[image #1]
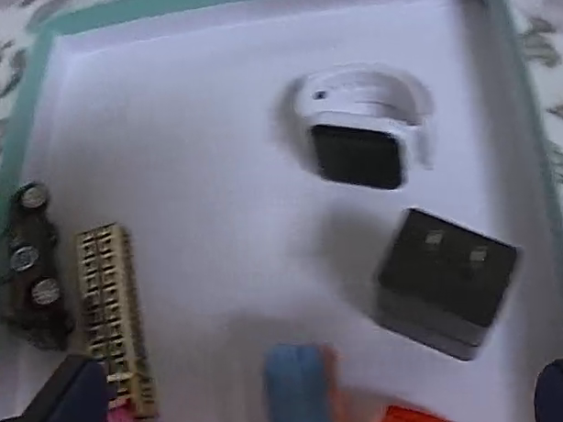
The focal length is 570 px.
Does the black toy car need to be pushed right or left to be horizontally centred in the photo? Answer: right
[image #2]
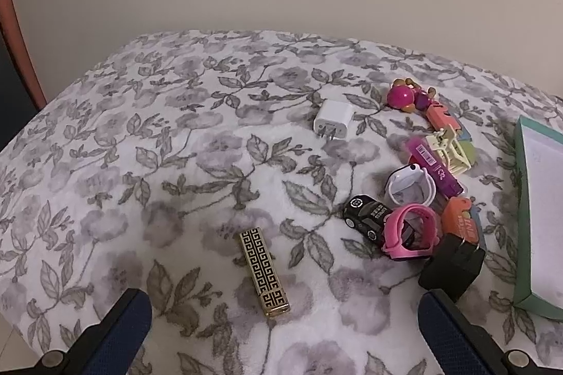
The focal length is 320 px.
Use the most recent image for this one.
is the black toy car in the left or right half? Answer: right
